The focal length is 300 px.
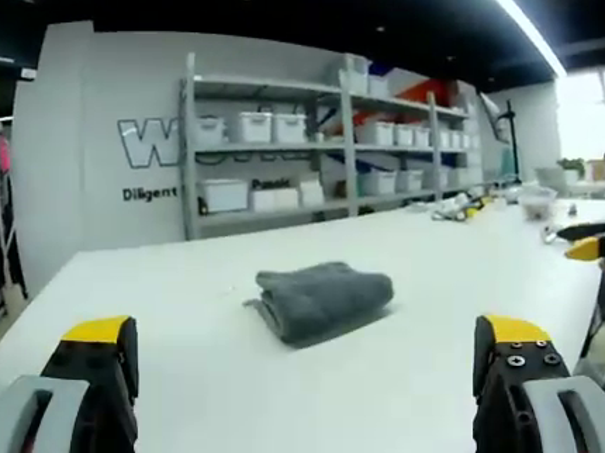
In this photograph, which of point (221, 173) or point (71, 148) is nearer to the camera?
point (71, 148)

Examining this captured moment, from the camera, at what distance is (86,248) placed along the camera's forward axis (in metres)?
2.093

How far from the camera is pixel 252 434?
0.224 meters

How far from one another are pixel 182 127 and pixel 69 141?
1097 mm

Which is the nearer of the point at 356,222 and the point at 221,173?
the point at 356,222

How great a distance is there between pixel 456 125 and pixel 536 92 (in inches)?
81.45

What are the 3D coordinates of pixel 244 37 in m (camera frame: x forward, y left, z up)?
(2.770, 0.655, 2.068)

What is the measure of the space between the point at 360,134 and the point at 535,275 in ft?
9.911

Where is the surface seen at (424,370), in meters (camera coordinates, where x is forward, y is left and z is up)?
(0.296, -0.138, -0.170)

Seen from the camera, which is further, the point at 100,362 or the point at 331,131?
the point at 331,131

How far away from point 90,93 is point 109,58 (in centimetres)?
39.7

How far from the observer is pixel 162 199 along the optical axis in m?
2.547

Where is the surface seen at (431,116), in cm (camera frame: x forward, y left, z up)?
(344.1, -169.2, 140.1)

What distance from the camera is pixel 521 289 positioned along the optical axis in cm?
43.8

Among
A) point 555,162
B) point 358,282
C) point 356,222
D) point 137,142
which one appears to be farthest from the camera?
point 555,162

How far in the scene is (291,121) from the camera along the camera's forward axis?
2.444 meters

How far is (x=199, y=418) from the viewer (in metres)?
0.239

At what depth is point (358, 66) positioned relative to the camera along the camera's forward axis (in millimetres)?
2855

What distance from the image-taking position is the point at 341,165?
3.507 metres

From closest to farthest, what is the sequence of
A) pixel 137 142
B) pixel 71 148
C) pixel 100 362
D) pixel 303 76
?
pixel 100 362
pixel 71 148
pixel 137 142
pixel 303 76

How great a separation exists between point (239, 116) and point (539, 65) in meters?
5.268

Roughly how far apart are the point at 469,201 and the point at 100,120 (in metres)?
2.932

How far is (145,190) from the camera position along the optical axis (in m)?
2.454
